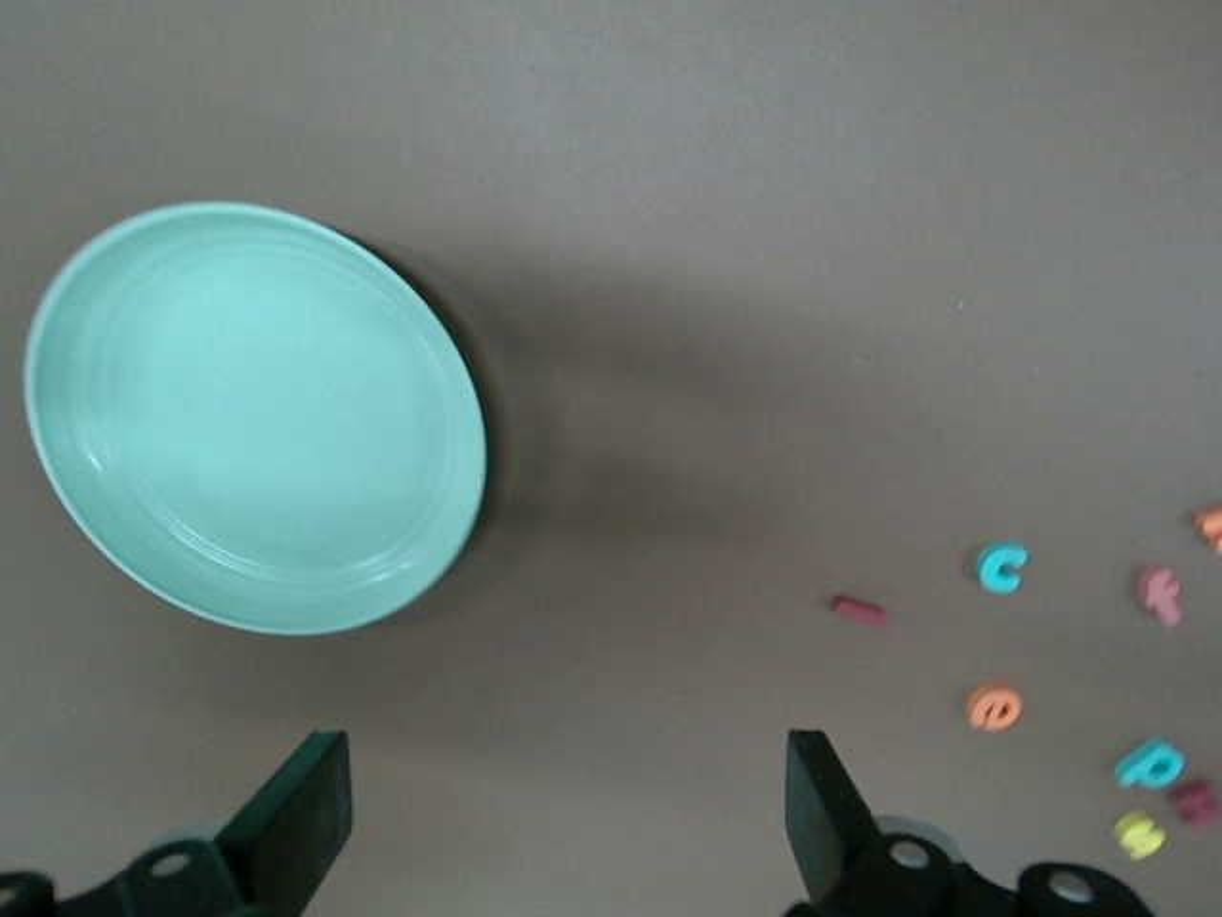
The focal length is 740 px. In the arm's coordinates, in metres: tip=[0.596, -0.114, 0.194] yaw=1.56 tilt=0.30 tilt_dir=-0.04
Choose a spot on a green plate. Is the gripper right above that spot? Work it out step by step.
Green plate: at (252, 405)
Where the gripper would land: (598, 436)
Error right in the image ≈ -0.160 m
Error up in the image ≈ 0.019 m
Image right, in the arm's axes = (cos(yaw), sin(yaw)) = (cos(1.56), sin(1.56)) = (0.011, 1.000)
Image up, in the arm's axes = (-sin(yaw), cos(yaw)) = (-1.000, 0.011)
Move = error right × image right + error up × image up = -0.160 × (0.011, 1.000) + 0.019 × (-1.000, 0.011) = (-0.021, -0.160) m
Goal = tip + move = (0.596, -0.114) + (-0.021, -0.160) = (0.575, -0.274) m
Length of the move = √((-0.021)² + (-0.160)²) = 0.161 m
Lined up (within 0.02 m)? 0.161 ≥ 0.02, so no
